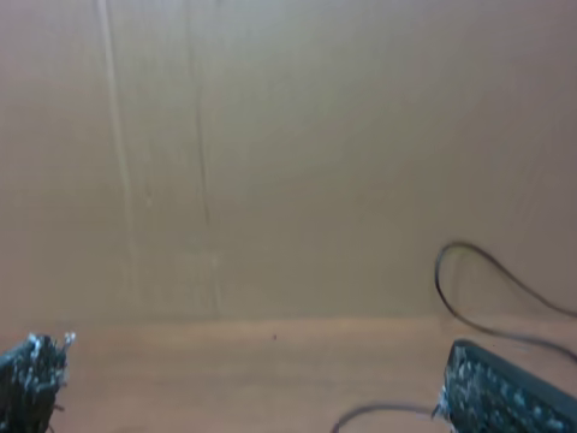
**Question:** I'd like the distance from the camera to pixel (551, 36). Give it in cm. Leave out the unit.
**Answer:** 54.9

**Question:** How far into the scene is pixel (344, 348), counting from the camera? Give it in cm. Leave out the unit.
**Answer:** 55.7

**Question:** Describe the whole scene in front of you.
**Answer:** A light brown surface meets a plain tan wall or panel marked with a couple of faint vertical lines. A thin dark cable loops in from the right, and a piece of dark cord curves along the surface near the bottom. Your two dark, speckled gripper fingers are at the lower left and lower right, with nothing visible between them.

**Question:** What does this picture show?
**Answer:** It shows a mostly bare tan surface with a plain brownish wall behind it, a dark cable on the right, and the dark, rough-textured tips of your gripper at the lower edges.

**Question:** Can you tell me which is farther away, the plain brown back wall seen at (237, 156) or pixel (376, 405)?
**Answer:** plain brown back wall seen at (237, 156)

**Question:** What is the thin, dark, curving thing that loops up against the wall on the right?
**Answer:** It looks like a cable or cord.

